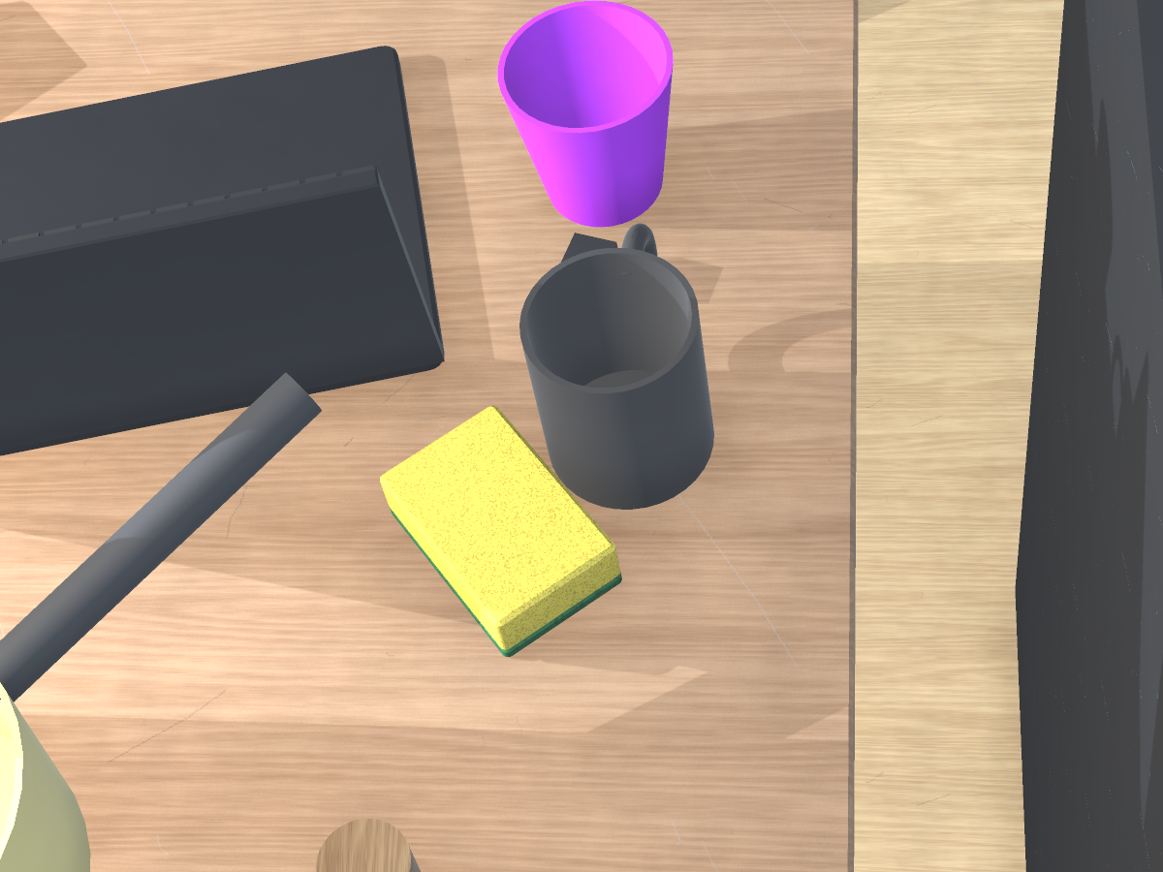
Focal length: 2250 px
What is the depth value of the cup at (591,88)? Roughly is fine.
1103 mm or so.
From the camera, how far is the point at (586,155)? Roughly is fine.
Roughly 1040 mm from the viewpoint.
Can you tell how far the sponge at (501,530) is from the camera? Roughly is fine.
974 mm from the camera.
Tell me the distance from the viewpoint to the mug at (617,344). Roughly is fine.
The camera is 1028 mm from the mug at (617,344).
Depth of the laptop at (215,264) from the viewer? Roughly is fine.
The depth is 919 mm.
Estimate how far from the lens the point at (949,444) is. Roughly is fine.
I'd estimate 2053 mm.
